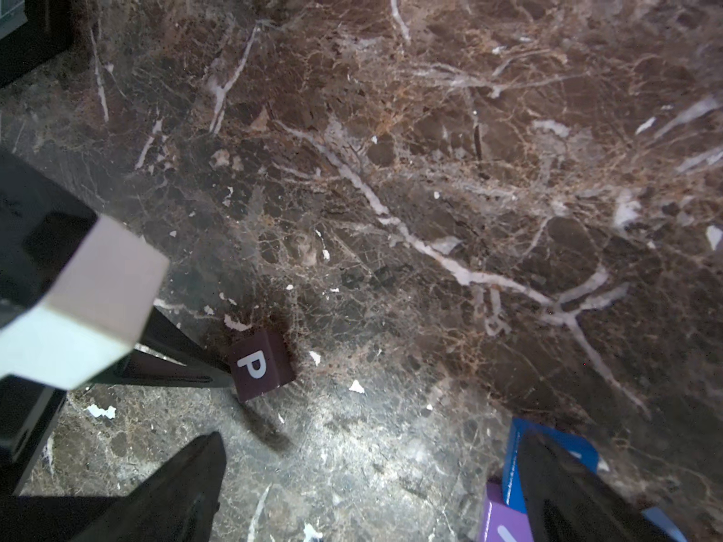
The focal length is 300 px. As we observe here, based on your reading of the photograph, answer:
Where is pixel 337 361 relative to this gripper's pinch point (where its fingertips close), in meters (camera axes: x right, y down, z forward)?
(-0.015, -0.006, 0.074)

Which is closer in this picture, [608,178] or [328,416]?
[608,178]

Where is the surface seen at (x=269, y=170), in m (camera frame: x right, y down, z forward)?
(-0.058, -0.059, 0.194)

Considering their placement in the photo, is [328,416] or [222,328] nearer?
[328,416]

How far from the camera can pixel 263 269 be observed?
0.619 feet

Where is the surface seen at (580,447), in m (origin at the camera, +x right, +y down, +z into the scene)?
(0.089, 0.067, 0.121)

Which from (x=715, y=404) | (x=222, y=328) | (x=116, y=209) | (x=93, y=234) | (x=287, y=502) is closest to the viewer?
(x=93, y=234)

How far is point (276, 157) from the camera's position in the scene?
193 millimetres

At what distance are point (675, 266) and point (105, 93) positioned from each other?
0.386m

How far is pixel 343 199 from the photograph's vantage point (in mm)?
176

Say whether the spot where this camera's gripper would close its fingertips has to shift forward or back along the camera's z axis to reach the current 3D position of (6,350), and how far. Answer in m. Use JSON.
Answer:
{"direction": "back", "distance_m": 0.034}

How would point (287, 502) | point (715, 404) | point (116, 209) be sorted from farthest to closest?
point (116, 209) > point (287, 502) > point (715, 404)

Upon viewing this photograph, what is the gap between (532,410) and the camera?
0.136m

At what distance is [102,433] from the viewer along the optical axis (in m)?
0.221

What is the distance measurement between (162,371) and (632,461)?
0.705ft

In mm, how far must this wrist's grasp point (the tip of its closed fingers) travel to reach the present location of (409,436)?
67

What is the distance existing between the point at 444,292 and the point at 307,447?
0.110m

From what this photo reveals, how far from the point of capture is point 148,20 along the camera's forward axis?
0.243 metres

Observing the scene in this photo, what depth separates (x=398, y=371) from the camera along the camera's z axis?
156mm

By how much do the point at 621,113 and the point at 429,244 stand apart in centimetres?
9.9

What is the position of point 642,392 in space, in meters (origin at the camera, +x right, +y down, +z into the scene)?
(0.117, 0.047, 0.124)

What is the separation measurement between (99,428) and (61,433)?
0.042 meters

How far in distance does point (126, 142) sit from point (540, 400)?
12.55 inches

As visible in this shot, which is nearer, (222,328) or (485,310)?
(485,310)

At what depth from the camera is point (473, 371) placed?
145 millimetres

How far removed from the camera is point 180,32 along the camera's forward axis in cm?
23.1

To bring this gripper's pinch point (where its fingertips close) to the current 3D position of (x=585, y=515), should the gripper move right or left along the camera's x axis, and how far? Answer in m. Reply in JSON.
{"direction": "right", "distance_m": 0.046}
